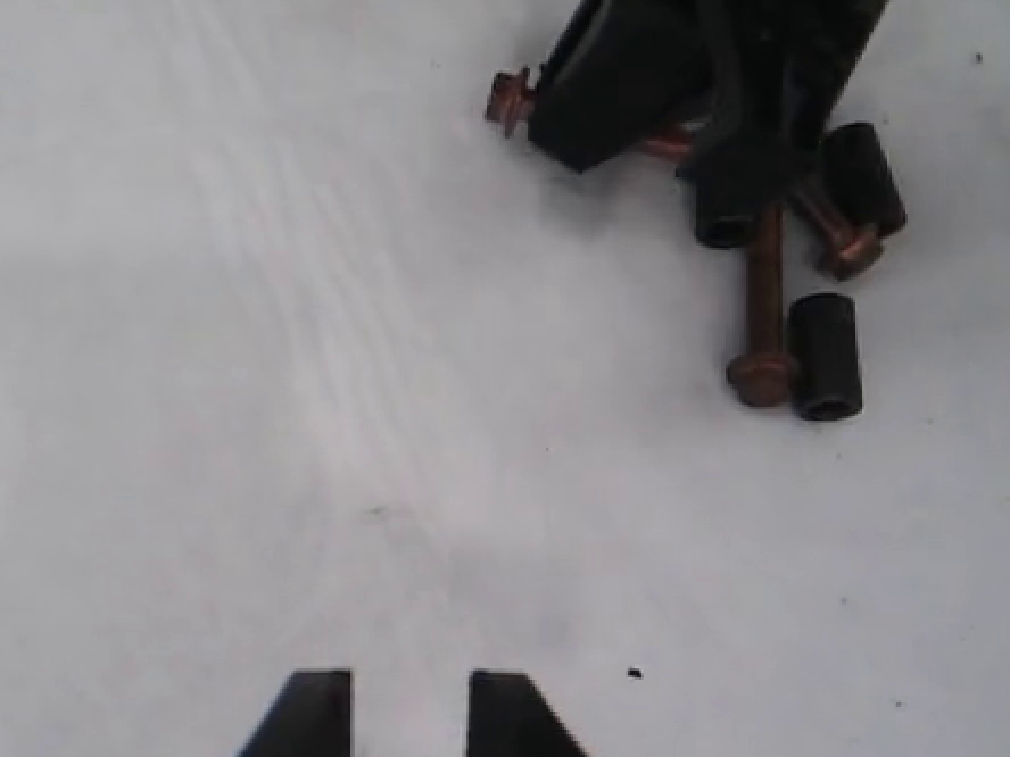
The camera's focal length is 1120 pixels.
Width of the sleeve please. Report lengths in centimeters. 1.9
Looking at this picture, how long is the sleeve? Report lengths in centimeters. 3.8
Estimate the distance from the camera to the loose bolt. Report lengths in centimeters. 34.0
